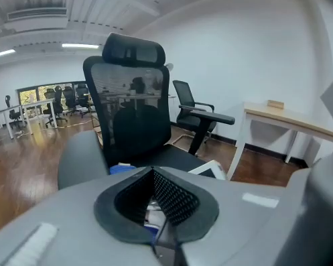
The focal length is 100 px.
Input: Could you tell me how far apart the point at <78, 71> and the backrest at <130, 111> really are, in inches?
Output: 183.5 inches.
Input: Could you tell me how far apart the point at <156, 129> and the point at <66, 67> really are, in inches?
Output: 190.3 inches.
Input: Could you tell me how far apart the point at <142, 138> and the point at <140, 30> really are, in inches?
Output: 136.7 inches.
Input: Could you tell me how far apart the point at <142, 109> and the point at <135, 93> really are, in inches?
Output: 4.0 inches.
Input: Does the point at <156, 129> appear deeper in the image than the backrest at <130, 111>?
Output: Yes.
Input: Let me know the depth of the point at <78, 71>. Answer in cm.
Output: 275.0 centimetres.
